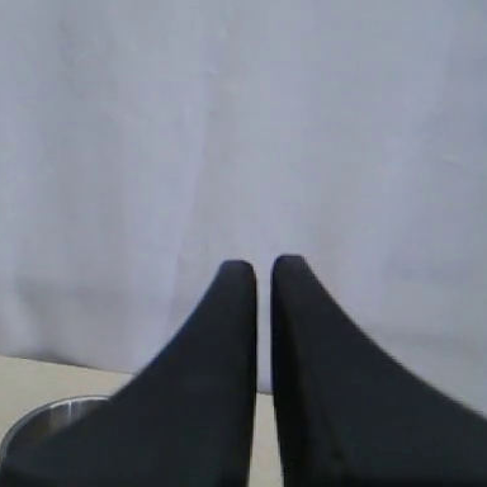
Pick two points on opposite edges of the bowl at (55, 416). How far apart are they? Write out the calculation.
True size ≈ 12.3 cm
Edges: (0, 444), (92, 395)
Apparent size = √((92 − 0)² + (444 − 395)²) = 104 px
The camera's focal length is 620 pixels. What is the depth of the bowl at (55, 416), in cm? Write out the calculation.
Depth = focal length × true size ÷ apparent size = 620 × 12.3 ÷ 104 = 73.3 cm
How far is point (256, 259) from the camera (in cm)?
84.4
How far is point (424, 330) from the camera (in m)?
0.843
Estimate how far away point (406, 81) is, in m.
0.766
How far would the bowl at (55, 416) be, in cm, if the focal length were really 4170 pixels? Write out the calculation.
Depth = focal length × true size ÷ apparent size = 4170 × 12.3 ÷ 104 = 493.2 cm
